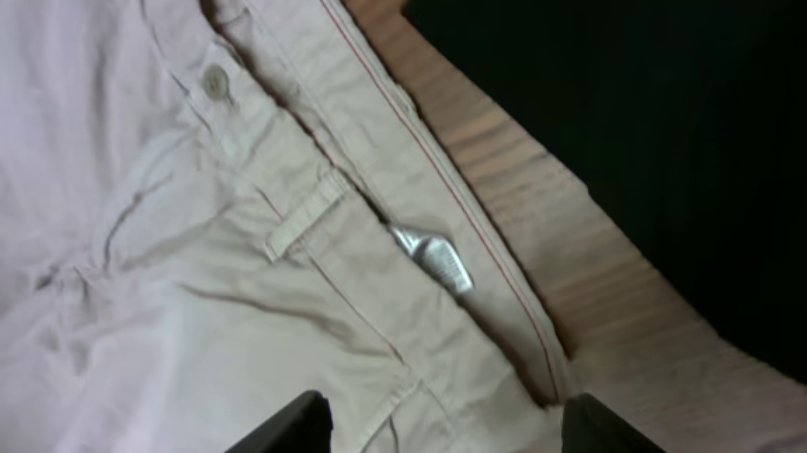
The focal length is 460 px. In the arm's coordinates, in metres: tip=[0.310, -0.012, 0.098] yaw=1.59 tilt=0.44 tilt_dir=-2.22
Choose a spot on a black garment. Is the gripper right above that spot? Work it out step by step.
Black garment: pixel (712, 105)
Where the gripper would land: (533, 295)
Gap right in the picture ≈ 0.058 m
Gap up in the picture ≈ 0.073 m
Picture right, in the arm's axes = (cos(yaw), sin(yaw)) = (cos(1.59), sin(1.59)) = (-0.019, 1.000)
Picture up, in the arm's axes = (-sin(yaw), cos(yaw)) = (-1.000, -0.019)
Move = gap right × picture right + gap up × picture up = 0.058 × (-0.019, 1.000) + 0.073 × (-1.000, -0.019) = (-0.074, 0.057) m
New position = tip + move = (0.310, -0.012) + (-0.074, 0.057) = (0.236, 0.045) m
Length of the move = √((-0.074)² + 0.057²) = 0.093 m
Lined up (within 0.02 m)? 0.093 ≥ 0.02, so no
